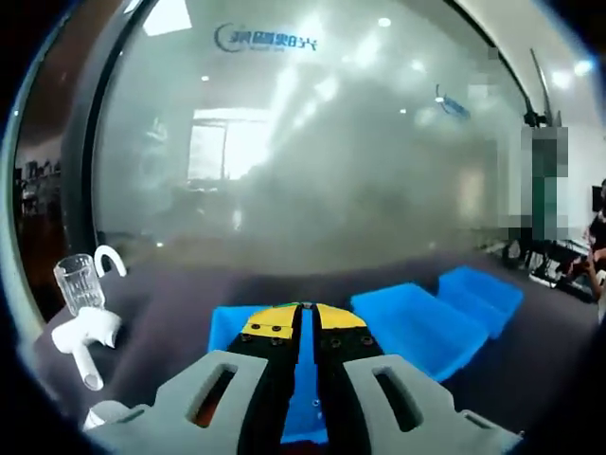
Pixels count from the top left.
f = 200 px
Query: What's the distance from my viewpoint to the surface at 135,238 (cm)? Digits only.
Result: 31.8
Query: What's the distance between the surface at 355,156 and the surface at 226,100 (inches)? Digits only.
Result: 11.7
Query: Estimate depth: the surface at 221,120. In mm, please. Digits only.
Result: 327
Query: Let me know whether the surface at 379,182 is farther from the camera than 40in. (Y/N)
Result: N
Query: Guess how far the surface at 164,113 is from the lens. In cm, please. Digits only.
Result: 28.5
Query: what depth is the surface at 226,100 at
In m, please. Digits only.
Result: 0.320
